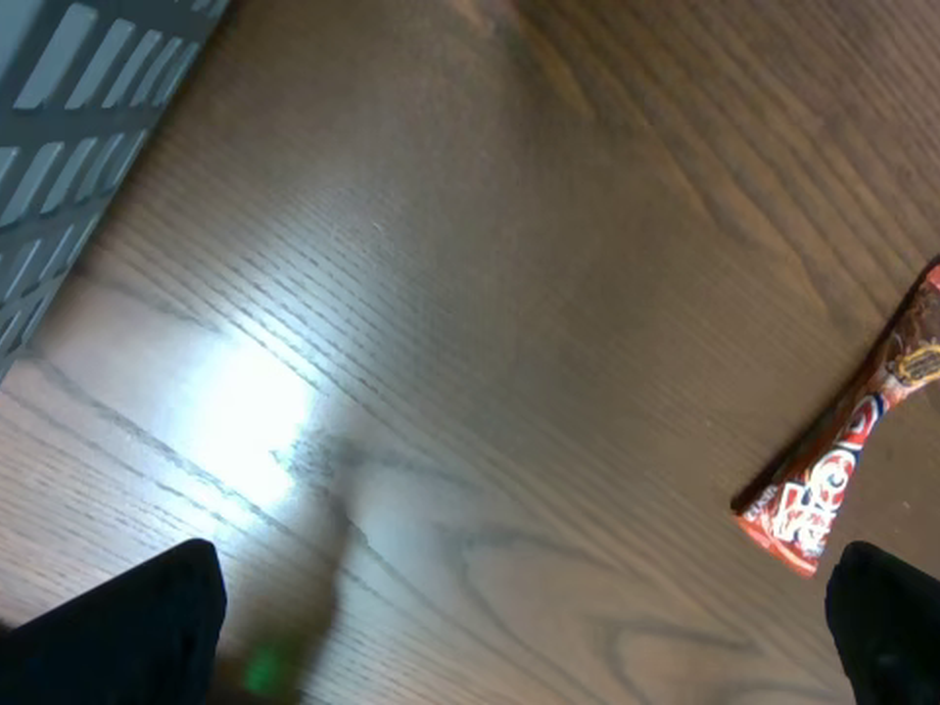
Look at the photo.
Lateral shift needed to align the end effector with the candy bar at (x=866, y=423)?
Right 0.181 m.

How far ahead of the fingertips is the candy bar at (x=866, y=423), measured along the gripper's pointing direction?
0.213 m.

